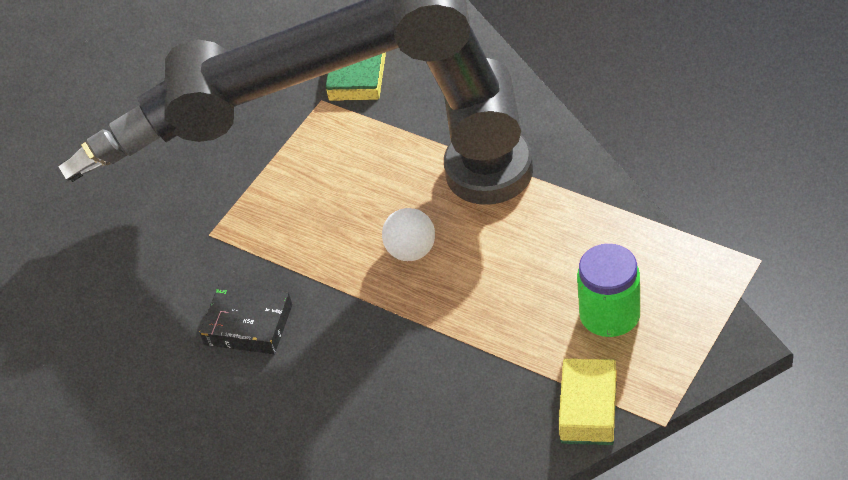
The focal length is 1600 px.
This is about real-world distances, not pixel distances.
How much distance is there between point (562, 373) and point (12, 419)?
666 mm

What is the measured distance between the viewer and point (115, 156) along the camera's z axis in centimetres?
203.2

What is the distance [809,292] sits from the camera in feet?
9.20

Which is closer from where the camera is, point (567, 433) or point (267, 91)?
point (567, 433)

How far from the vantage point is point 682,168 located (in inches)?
118.93

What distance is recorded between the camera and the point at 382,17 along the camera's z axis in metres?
1.86

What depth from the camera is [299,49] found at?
1.92m

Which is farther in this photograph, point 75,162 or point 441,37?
point 75,162

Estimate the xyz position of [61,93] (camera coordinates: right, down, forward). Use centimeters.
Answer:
(-51.8, -20.9, 229.4)

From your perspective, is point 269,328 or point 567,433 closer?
point 567,433

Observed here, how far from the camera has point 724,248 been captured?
1.98 m

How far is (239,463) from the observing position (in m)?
1.86

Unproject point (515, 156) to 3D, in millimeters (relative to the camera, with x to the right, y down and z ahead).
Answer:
(118, -108, 2068)

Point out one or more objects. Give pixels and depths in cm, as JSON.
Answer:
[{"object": "ball", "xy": [408, 234], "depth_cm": 197.3}, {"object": "jar", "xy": [609, 290], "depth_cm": 184.1}]

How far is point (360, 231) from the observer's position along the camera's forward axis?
6.768 feet

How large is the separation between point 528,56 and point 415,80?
1.06m

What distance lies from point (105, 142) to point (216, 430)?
0.38m

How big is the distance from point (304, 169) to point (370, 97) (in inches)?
5.84
